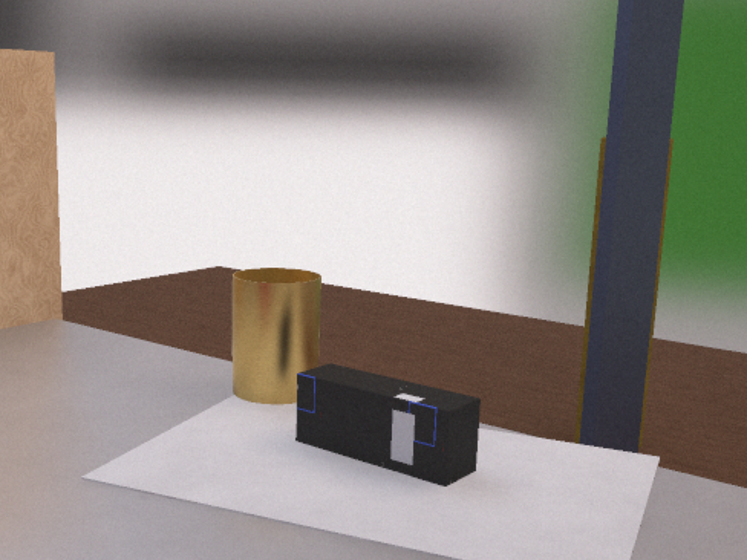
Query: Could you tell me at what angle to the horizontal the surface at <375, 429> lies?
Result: 90°
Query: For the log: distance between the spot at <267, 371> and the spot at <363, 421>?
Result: 192 millimeters
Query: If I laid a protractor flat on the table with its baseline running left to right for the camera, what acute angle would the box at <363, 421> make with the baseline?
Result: 36°
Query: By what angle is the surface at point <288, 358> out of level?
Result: 89°
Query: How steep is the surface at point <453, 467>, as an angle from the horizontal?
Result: 90°
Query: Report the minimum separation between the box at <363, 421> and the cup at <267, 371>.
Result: 89 millimeters
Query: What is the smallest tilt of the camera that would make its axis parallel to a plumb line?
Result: 80°
